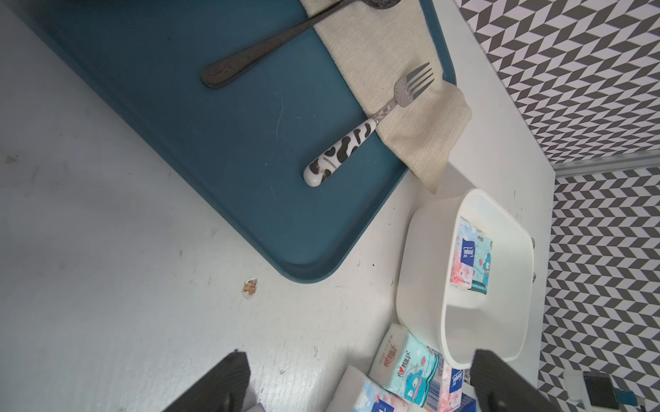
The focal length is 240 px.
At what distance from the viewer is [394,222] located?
257 mm

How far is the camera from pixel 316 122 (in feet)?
0.649

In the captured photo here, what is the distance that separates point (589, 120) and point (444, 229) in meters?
0.591

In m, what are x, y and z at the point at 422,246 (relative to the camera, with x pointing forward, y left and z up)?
(0.238, -0.097, -0.039)

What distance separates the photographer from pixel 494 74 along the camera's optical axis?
0.414 m

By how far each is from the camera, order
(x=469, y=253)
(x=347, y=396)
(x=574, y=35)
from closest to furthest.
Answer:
(x=347, y=396)
(x=469, y=253)
(x=574, y=35)

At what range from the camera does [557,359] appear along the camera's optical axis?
59.8 cm

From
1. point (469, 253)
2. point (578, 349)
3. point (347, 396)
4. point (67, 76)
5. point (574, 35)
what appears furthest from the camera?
point (578, 349)

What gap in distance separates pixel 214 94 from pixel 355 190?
0.413 feet

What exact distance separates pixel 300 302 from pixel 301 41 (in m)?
0.192

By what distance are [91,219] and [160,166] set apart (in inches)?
1.54

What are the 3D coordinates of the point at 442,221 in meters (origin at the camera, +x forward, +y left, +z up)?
(0.232, -0.114, -0.015)

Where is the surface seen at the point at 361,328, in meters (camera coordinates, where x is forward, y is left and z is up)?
(0.227, -0.031, -0.113)

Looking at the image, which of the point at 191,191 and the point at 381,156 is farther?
the point at 381,156

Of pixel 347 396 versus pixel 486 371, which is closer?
pixel 486 371

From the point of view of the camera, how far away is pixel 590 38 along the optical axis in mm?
367

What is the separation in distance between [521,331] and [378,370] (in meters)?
0.245

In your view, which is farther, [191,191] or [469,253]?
[469,253]

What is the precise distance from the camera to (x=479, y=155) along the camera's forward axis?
388 mm

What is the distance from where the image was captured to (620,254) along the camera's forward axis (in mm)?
564

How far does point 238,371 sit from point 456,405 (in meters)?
0.075

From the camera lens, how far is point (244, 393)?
0.094 m

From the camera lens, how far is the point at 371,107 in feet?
0.724
